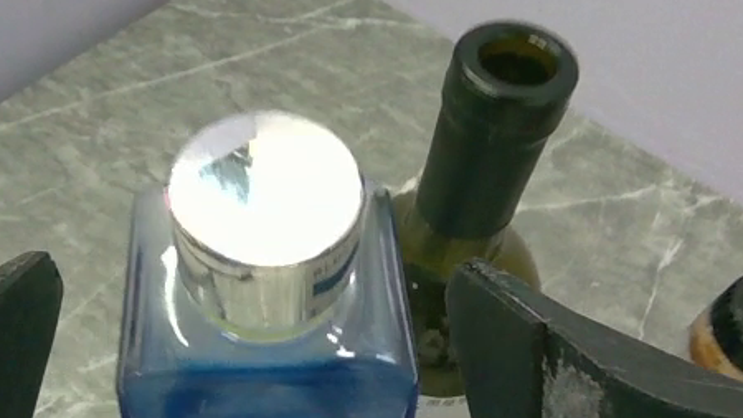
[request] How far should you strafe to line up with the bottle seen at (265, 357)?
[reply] 0.1 inches to the right.
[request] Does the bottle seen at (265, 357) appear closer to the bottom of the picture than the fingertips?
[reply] Yes.
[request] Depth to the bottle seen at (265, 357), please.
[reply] 5.3 inches from the camera.
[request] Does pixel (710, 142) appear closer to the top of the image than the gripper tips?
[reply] Yes.
